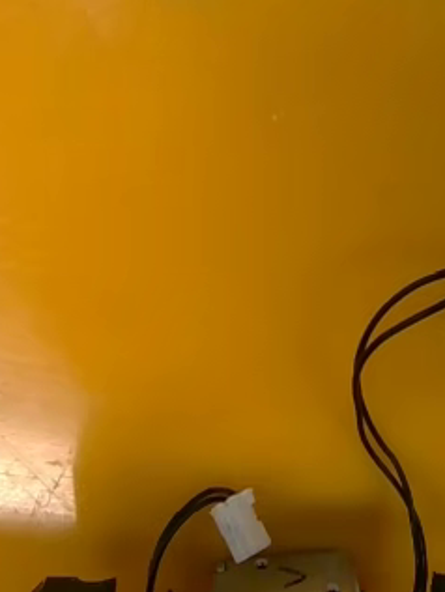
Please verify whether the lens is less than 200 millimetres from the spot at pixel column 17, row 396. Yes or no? yes
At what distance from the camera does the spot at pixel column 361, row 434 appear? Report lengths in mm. 100
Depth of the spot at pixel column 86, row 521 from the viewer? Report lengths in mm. 110
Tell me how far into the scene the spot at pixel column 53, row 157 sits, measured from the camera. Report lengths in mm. 86
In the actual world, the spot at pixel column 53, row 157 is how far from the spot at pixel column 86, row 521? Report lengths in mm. 54
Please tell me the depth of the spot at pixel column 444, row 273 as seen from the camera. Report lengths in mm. 90
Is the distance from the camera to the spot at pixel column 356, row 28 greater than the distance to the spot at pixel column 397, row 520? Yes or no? no
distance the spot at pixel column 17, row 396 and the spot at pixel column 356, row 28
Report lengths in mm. 63
